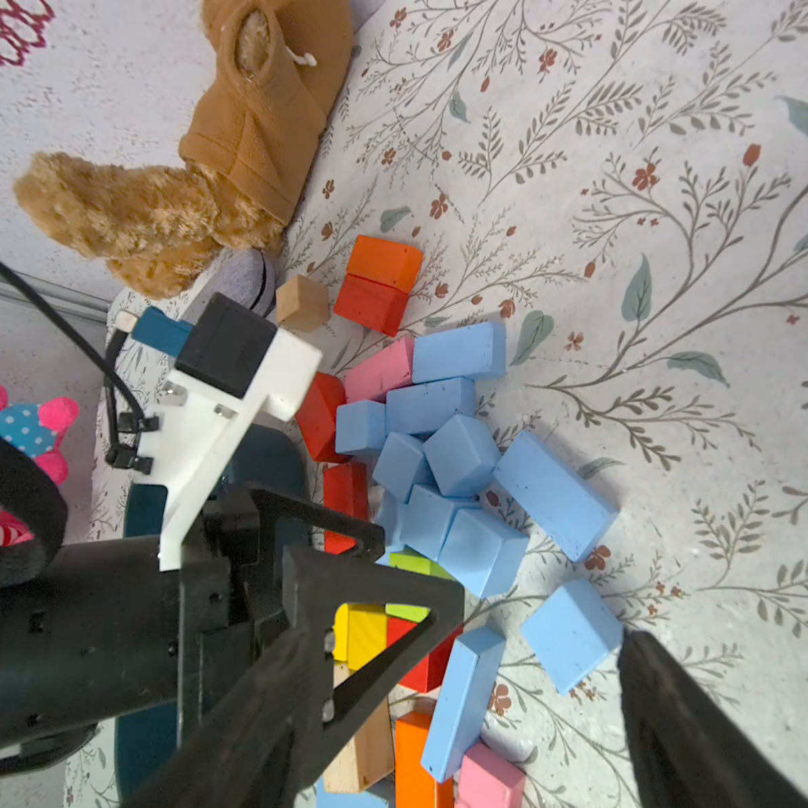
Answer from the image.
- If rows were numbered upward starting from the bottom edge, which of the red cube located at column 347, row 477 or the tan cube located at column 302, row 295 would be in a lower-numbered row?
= the red cube
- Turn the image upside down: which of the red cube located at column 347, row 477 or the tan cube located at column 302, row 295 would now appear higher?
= the red cube
